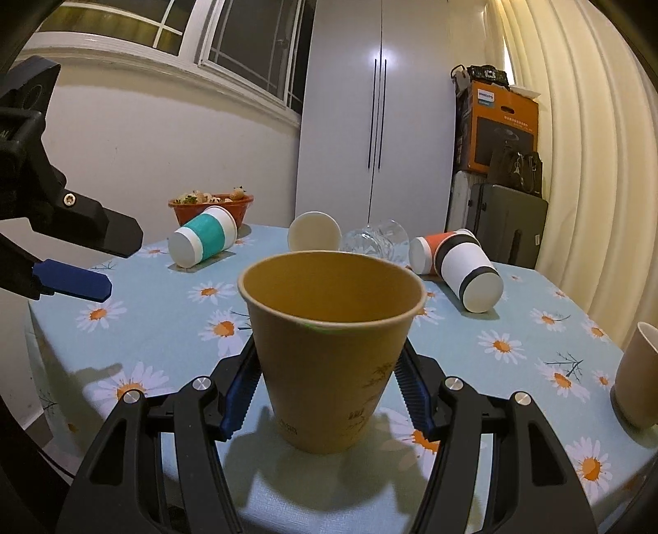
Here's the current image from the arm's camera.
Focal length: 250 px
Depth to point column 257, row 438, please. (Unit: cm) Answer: Approximately 10.8cm
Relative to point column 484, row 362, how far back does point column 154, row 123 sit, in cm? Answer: Approximately 36.0cm
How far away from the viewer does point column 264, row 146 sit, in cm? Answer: Approximately 119.4cm
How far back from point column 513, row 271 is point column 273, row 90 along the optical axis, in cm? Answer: Approximately 75.3cm
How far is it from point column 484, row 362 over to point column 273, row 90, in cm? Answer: Approximately 156.8cm
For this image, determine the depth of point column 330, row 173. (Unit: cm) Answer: Approximately 154.3cm
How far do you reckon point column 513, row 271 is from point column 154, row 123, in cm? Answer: Approximately 101.3cm
